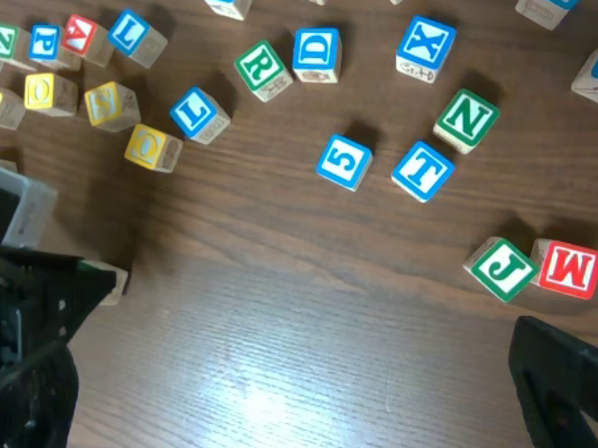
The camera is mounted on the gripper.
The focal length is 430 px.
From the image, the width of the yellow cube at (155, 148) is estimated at 1.5 inches.
